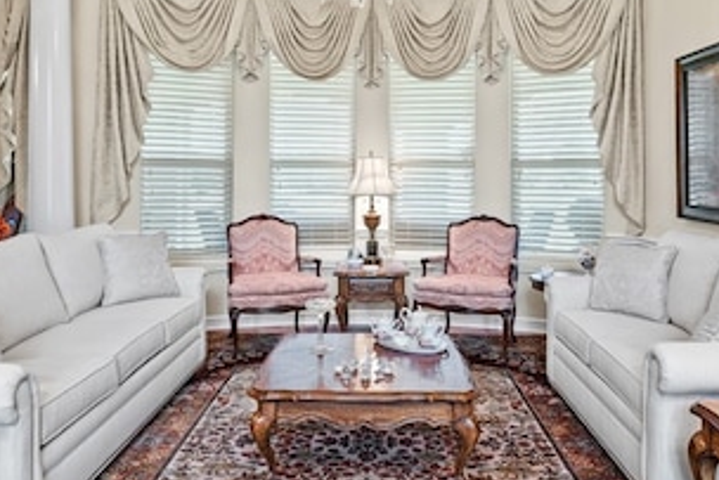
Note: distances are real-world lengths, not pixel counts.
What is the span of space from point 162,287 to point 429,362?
6.57 ft

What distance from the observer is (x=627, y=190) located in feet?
16.6

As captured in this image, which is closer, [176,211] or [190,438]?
[190,438]

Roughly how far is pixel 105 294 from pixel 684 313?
3.44 metres

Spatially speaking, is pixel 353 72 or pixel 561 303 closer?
pixel 561 303

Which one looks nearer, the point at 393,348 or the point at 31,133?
the point at 393,348

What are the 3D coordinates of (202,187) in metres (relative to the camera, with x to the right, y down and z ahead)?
(-1.36, -0.47, 5.70)

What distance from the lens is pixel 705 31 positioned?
404 cm

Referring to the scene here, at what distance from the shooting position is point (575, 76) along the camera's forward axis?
210 inches

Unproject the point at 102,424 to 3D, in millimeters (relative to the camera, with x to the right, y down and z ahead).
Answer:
(-1157, 818, 3069)

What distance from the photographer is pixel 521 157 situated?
560 cm

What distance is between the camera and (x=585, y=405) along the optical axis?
355 centimetres

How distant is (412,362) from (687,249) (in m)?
1.81

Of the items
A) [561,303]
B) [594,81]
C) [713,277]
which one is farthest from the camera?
[594,81]

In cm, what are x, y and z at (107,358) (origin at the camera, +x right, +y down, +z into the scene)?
(-117, 54, 314)

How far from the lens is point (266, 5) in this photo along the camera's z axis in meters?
5.41

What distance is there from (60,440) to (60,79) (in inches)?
124

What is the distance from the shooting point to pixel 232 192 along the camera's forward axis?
576 cm

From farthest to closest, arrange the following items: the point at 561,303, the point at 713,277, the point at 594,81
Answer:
the point at 594,81 → the point at 561,303 → the point at 713,277

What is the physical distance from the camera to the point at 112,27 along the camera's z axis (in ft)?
16.8

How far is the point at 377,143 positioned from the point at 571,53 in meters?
1.80

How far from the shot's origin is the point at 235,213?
5759 mm

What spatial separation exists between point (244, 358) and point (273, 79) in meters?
2.41
